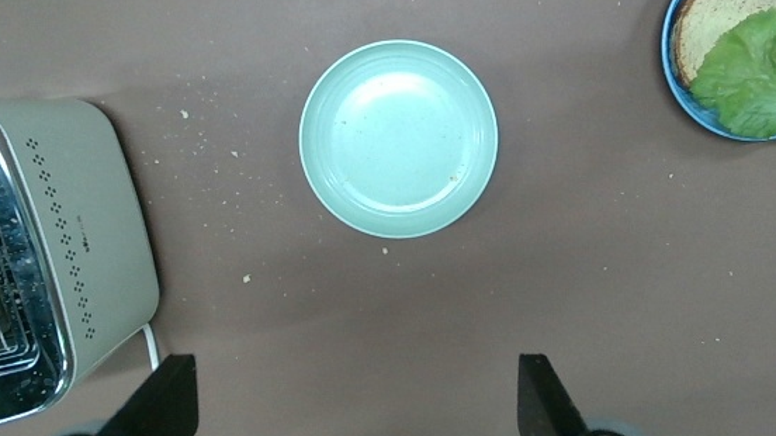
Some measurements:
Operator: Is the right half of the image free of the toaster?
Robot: yes
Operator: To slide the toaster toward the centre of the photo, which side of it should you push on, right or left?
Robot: left
